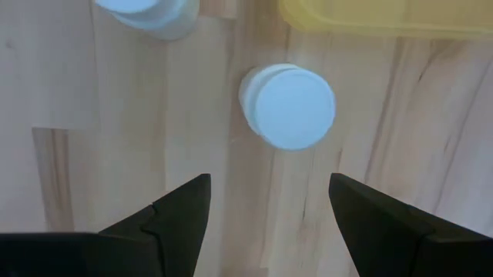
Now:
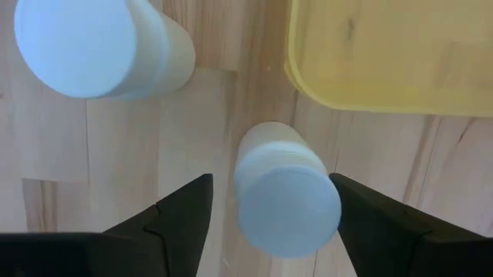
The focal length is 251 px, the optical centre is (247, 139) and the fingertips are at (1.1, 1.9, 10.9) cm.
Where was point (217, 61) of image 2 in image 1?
[218, 9]
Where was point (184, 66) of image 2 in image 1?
[193, 9]
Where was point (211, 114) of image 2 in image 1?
[213, 60]
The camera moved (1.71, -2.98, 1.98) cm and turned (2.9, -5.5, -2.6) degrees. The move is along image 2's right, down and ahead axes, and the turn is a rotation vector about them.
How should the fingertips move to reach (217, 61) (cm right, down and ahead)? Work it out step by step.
Same point in image 1: (218, 9)
Lens distortion: small
With the camera's turn undone = (218, 9) rotated by (-2.9, 5.5, 2.6) degrees = (248, 25)
Shift in y = 25 - 61 = -36 px
Pixels from centre = 25 - 139 = -114 px
Depth = (focal length · move down - pixels from centre · move ahead) / shift = (251 · (-2.98) - (-114) · 1.98) / (-36) = (-747.98 - (-225.72)) / (-36) = -522.26 / (-36) = 14.5 cm
Right of the camera = (x - centre x) · depth / focal length = (217 - 247) · 14.5 / 251 = -1.7 cm
Down from the camera = (y - centre y) · depth / focal length = (61 - 139) · 14.5 / 251 = -4.5 cm
From the fingertips = (right, down, depth) - fingertips = (-1.7, -4.5, 14.5) - (1.1, 1.9, 10.9) = (-2.8, -6.4, 3.6) cm
Is that point where the fingertips would close? no
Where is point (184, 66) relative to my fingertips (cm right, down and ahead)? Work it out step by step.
Same point in image 1: (193, 9)
Lens distortion: small
With the camera's turn undone = (193, 9) rotated by (-2.9, 5.5, 2.6) degrees = (224, 25)
Shift in y = 25 - 66 = -41 px
Pixels from centre = 25 - 139 = -114 px
Depth = (focal length · move down - pixels from centre · move ahead) / shift = (251 · (-2.98) - (-114) · 1.98) / (-41) = (-747.98 - (-225.72)) / (-41) = -522.26 / (-41) = 12.7 cm
Right of the camera = (x - centre x) · depth / focal length = (184 - 247) · 12.7 / 251 = -3.2 cm
Down from the camera = (y - centre y) · depth / focal length = (66 - 139) · 12.7 / 251 = -3.7 cm
From the fingertips = (right, down, depth) - fingertips = (-3.2, -3.7, 12.7) - (1.1, 1.9, 10.9) = (-4.3, -5.6, 1.8) cm
Is that point where the fingertips would close? no
